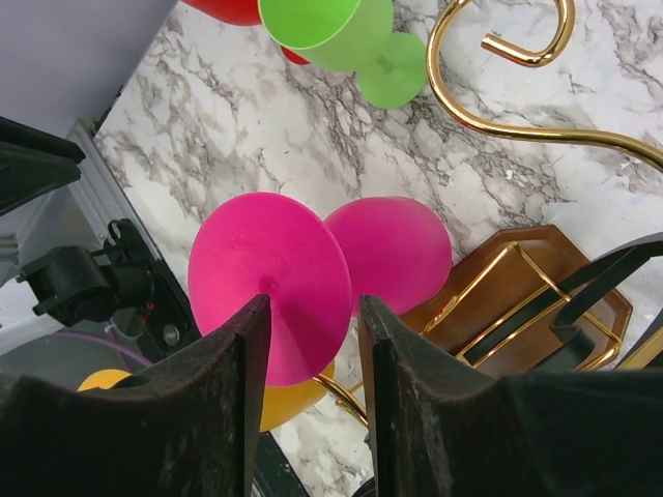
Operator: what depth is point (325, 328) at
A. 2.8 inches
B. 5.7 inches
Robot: B
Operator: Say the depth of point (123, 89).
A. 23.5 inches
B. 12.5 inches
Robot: A
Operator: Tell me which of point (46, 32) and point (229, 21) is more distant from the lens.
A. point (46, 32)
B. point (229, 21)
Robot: A
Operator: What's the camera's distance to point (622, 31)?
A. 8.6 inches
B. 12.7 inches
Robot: B
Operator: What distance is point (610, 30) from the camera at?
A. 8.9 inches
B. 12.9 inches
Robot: B
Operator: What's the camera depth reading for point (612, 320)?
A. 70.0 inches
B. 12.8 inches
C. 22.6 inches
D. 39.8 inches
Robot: B
